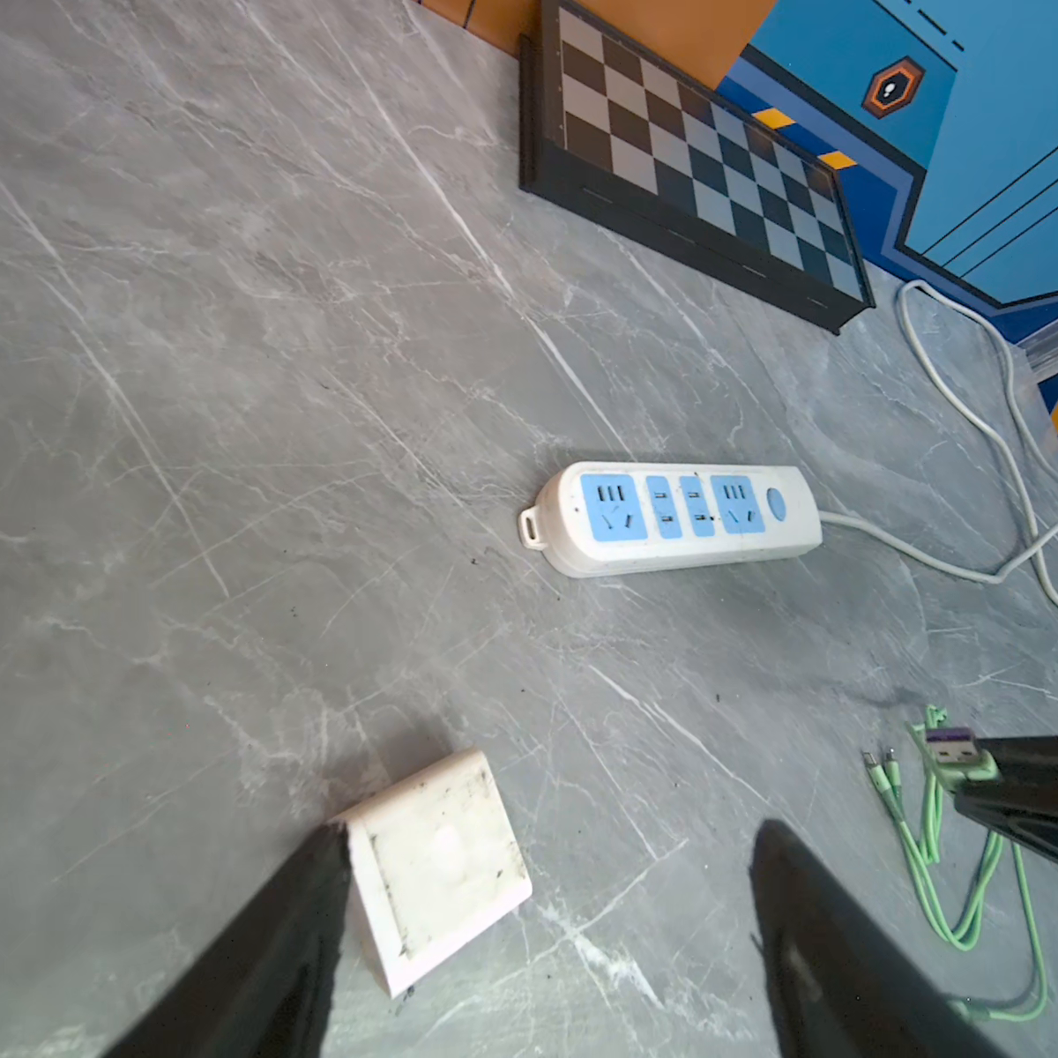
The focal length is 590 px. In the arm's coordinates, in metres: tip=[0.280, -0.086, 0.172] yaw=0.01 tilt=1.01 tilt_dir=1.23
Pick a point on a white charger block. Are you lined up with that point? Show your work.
White charger block: at (434, 850)
Going straight down, the gripper lands at: (351, 838)
Offset right in the image ≈ 0.022 m
Offset up in the image ≈ -0.003 m
Image right, in the arm's axes = (cos(yaw), sin(yaw)) = (cos(0.01), sin(0.01)) = (1.000, 0.010)
Image up, in the arm's axes = (-sin(yaw), cos(yaw)) = (-0.010, 1.000)
Move = offset right · image right + offset up · image up = 0.022 · (1.000, 0.010) + (-0.003) · (-0.010, 1.000) = (0.022, -0.003) m
New position = tip + move = (0.280, -0.086) + (0.022, -0.003) = (0.302, -0.089) m
Distance to move = √(0.022² + (-0.003)²) = 0.022 m
Lined up (within 0.02 m)? 0.022 ≥ 0.02, so no
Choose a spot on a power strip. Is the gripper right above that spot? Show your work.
Power strip: at (615, 516)
Going straight down, the gripper lands at: (351, 838)
Offset right in the image ≈ 0.103 m
Offset up in the image ≈ 0.135 m
Image right, in the arm's axes = (cos(yaw), sin(yaw)) = (cos(0.01), sin(0.01)) = (1.000, 0.010)
Image up, in the arm's axes = (-sin(yaw), cos(yaw)) = (-0.010, 1.000)
Move = offset right · image right + offset up · image up = 0.103 · (1.000, 0.010) + 0.135 · (-0.010, 1.000) = (0.102, 0.136) m
New position = tip + move = (0.280, -0.086) + (0.102, 0.136) = (0.382, 0.050) m
Distance to move = √(0.102² + 0.136²) = 0.170 m
Lined up (within 0.02 m)? 0.170 ≥ 0.02, so no
